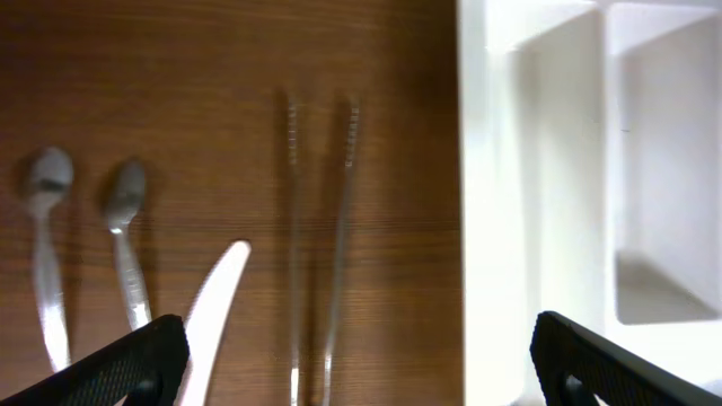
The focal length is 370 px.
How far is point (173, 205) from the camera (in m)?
0.23
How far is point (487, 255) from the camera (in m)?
0.21
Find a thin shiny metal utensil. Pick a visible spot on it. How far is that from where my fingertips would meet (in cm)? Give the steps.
Where the fingertips would meet: at (358, 333), depth ≈ 9.5 cm
Thin shiny metal utensil: at (51, 173), depth ≈ 22.5 cm
Ahead = object depth − fingertip depth = 22.5 − 9.5 = 13.0 cm
Right of the fingertips ≈ -19.2 cm
Down from the fingertips ≈ -5.3 cm
Total distance = √(ahead² + right² + down²) = √(13.0² + (-19.2)² + (-5.3)²) = 23.8 cm
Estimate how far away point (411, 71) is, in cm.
25.6
